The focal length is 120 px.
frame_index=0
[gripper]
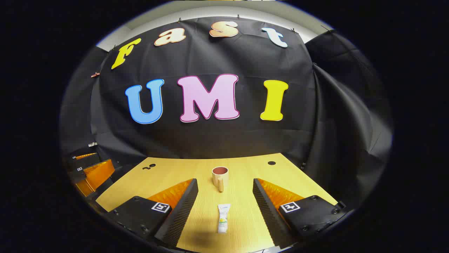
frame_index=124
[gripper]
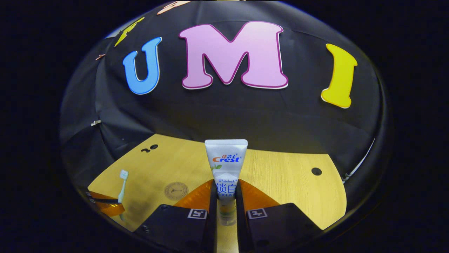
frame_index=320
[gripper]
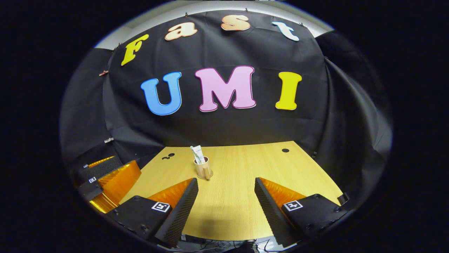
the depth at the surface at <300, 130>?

29.5 inches

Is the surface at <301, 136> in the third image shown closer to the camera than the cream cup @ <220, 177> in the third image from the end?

No

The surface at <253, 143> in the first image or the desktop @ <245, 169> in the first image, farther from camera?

The surface at <253, 143> in the first image

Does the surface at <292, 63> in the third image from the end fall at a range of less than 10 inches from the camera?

No

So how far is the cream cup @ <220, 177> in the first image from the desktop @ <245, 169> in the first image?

9.6 inches

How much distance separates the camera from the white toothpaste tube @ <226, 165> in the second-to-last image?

4.9 inches

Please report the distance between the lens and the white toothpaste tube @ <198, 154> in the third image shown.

18.8 inches

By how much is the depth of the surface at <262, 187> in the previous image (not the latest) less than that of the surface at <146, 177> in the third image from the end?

7.9 inches

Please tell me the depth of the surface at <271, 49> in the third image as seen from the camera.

19.2 inches

